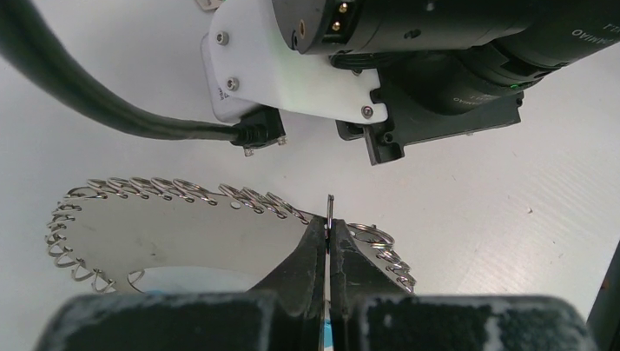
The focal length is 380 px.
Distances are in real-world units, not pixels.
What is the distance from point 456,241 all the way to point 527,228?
0.191 ft

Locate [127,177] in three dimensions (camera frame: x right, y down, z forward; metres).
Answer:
(-0.123, 0.002, 0.260)

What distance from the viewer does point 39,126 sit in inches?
10.59

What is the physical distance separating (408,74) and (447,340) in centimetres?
14.4

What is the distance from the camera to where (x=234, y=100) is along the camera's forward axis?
0.155 meters

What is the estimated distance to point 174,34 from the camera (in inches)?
11.94

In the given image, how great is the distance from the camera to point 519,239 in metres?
0.263

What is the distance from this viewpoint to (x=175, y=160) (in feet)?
0.876

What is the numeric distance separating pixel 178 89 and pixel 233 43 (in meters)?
0.153

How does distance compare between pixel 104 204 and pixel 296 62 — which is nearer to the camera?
pixel 296 62

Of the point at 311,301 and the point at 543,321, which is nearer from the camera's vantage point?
the point at 543,321

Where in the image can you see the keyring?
(162, 189)

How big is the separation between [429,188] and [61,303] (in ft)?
0.820

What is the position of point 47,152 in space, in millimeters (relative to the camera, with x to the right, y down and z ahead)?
(-177, -15, 263)

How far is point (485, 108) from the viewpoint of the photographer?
178 mm

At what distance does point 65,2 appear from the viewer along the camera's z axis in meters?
0.306

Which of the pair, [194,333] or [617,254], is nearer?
[194,333]

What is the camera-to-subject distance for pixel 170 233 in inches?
6.66
